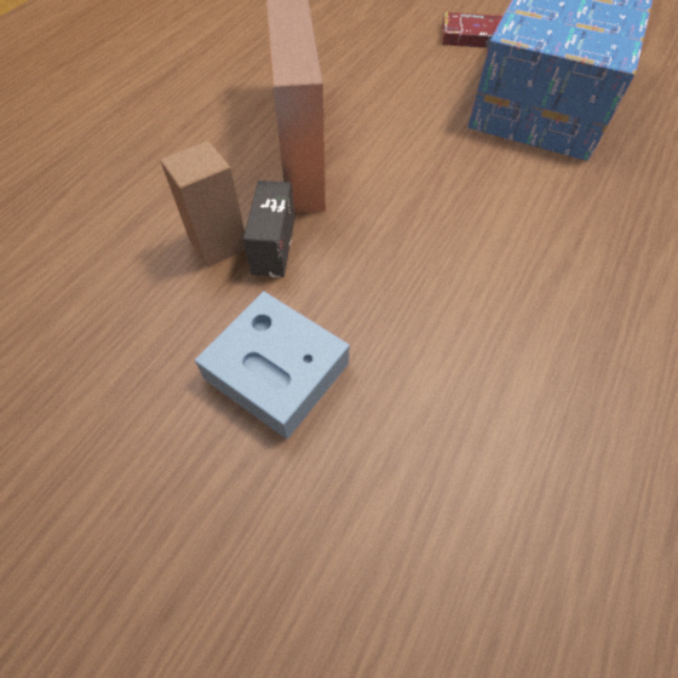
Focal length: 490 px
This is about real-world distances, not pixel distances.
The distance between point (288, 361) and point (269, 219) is 11 cm.
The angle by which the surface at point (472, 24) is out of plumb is 90 deg.
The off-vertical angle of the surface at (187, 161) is 90 deg.
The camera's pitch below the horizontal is 59 deg.
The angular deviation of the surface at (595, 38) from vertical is 90 deg.
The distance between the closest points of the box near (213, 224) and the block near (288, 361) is 6 cm.
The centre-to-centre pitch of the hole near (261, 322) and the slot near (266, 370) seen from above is 4 cm.
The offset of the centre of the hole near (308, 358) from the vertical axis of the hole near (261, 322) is 4 cm.
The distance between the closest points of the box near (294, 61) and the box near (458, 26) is 17 cm.
